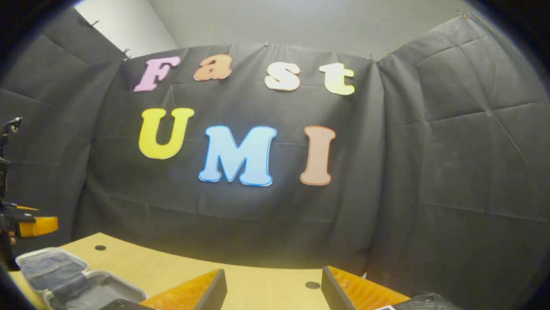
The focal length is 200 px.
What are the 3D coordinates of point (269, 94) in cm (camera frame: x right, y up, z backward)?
(-2.3, 34.3, -96.4)

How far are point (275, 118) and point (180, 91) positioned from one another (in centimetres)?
53.1

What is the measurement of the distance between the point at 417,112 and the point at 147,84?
4.488 feet

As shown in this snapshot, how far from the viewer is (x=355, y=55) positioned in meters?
1.05

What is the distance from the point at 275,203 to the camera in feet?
2.81

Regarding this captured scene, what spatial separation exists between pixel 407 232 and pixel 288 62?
1097mm

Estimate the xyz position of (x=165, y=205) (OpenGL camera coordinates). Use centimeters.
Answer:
(-51.2, -24.1, -81.7)

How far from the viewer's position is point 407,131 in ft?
2.58

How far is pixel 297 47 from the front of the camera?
1.04 m

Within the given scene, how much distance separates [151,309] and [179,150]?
92.9 cm

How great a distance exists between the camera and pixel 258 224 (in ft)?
2.73

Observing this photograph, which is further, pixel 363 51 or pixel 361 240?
pixel 363 51

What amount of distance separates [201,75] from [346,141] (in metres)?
0.85

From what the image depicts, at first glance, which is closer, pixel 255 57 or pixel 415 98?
pixel 415 98

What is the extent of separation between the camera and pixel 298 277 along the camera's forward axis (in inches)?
24.57

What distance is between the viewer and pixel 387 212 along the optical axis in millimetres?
799

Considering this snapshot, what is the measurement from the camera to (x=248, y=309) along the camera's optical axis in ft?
1.27

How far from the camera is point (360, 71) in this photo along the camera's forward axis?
100.5 centimetres

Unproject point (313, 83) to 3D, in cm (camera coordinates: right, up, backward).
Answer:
(19.9, 43.0, -98.5)

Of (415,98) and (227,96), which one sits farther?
(227,96)

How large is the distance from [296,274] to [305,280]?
5.0 centimetres
